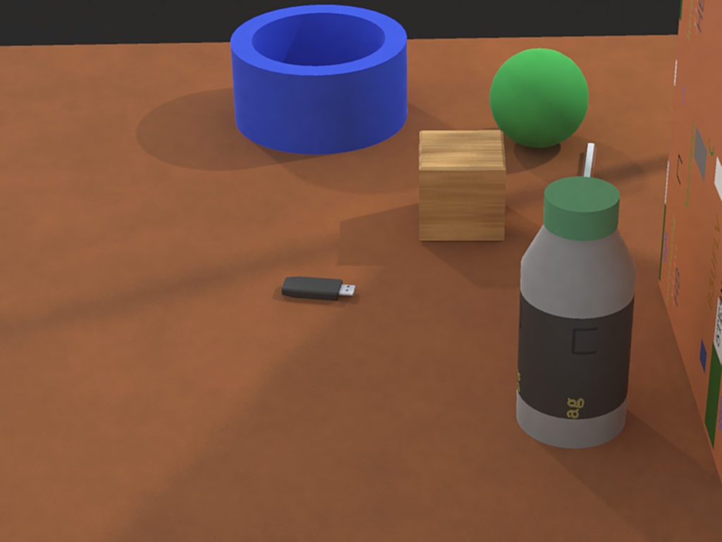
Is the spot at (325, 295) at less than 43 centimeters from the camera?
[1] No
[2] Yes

[1] No

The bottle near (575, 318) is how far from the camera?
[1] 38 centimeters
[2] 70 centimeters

[2] 70 centimeters

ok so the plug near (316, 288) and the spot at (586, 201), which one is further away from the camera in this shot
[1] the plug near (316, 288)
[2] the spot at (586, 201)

[1] the plug near (316, 288)

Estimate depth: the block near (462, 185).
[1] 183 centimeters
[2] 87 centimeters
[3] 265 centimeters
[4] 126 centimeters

[2] 87 centimeters

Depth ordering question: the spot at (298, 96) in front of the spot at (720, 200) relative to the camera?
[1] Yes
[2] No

[2] No

